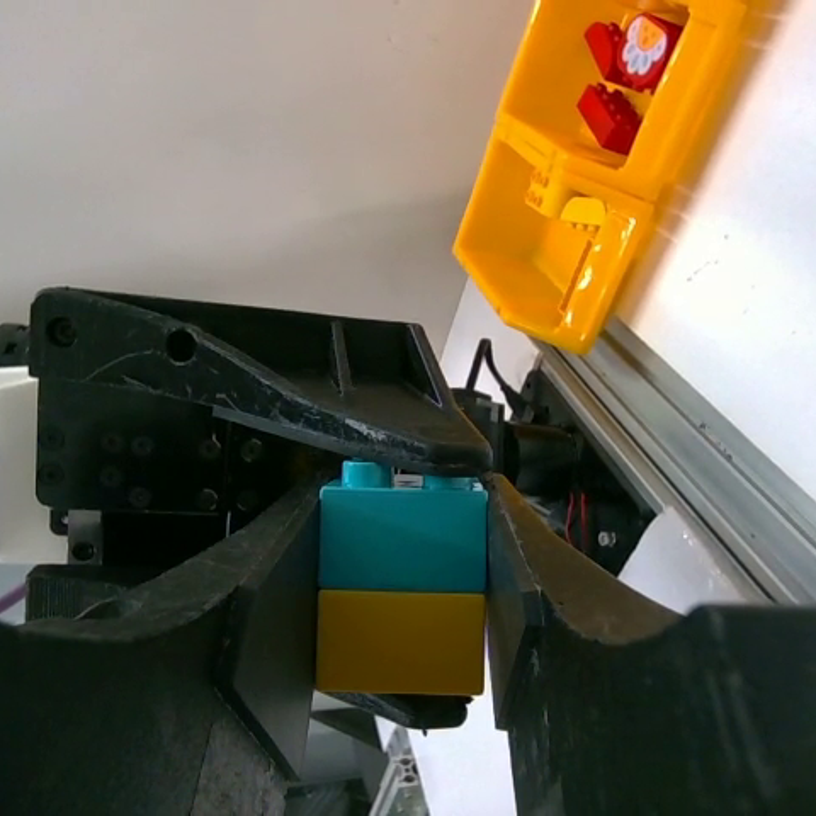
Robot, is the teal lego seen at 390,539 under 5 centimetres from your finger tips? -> yes
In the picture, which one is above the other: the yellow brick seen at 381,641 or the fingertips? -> the fingertips
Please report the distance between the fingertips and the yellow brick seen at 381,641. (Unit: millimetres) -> 36
